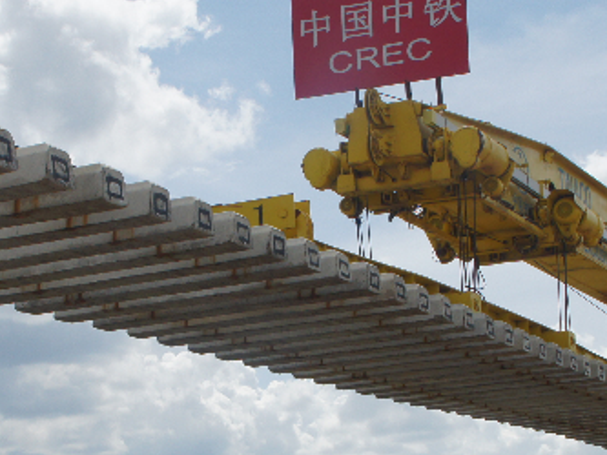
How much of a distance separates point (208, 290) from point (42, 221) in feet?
6.52

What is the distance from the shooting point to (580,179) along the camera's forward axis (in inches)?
626

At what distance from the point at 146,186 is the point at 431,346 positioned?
4.71 meters

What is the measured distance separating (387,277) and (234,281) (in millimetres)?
1352

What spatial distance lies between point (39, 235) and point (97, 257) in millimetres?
687

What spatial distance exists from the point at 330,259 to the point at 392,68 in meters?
3.91

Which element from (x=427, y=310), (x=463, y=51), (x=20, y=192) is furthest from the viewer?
(x=463, y=51)

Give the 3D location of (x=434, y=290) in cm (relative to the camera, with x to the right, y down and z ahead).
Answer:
(134, 65, 1203)

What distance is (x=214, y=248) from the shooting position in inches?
324

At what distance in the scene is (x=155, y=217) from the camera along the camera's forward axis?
7405mm

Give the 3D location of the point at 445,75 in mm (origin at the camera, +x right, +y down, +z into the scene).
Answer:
(1447, -1546, 12215)

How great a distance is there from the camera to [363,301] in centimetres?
959

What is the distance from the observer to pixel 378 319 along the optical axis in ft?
33.3

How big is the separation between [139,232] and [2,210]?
3.09 ft

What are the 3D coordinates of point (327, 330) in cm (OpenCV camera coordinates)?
(21, 92, 1041)

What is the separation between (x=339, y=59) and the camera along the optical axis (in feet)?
40.5

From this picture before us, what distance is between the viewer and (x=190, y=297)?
9484mm

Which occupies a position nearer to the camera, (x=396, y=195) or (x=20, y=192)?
(x=20, y=192)

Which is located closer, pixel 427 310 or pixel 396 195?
pixel 427 310

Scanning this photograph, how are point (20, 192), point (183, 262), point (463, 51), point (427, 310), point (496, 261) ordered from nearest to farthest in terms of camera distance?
point (20, 192) < point (183, 262) < point (427, 310) < point (463, 51) < point (496, 261)

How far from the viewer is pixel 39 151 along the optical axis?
6711mm

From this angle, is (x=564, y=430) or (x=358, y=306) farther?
(x=564, y=430)

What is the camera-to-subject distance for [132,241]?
7991mm
